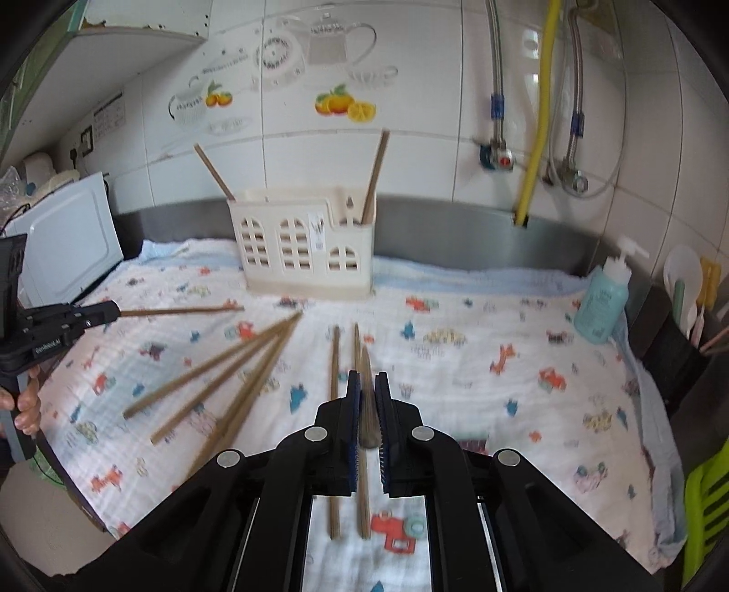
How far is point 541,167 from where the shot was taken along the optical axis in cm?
35.2

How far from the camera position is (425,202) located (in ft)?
1.355

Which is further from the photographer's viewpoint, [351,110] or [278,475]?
[351,110]

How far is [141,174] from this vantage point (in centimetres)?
45.3

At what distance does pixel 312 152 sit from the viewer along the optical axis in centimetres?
41.2

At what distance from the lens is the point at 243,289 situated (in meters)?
0.405

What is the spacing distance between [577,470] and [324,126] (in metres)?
0.561

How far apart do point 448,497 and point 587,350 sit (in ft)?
1.243

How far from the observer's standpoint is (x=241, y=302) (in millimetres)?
379

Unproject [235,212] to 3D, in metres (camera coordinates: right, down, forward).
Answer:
(-0.167, -0.128, 0.325)

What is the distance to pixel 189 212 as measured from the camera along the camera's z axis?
0.479 m

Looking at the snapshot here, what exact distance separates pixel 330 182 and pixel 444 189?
0.192 metres

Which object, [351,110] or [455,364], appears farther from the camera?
[351,110]

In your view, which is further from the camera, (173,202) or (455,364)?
(173,202)

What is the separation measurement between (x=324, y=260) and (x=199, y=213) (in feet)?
1.109

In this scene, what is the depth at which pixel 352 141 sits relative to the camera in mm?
394

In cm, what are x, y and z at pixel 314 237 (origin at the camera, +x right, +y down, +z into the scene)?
(-6.0, -8.9, 33.0)

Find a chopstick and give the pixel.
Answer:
(366, 364)
